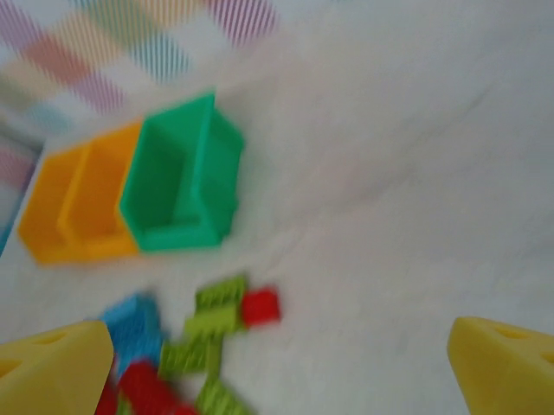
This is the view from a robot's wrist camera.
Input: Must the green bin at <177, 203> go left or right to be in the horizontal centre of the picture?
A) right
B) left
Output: A)
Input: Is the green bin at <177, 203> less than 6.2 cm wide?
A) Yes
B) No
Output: B)
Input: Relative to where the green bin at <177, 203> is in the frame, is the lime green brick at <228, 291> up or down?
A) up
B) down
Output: B)
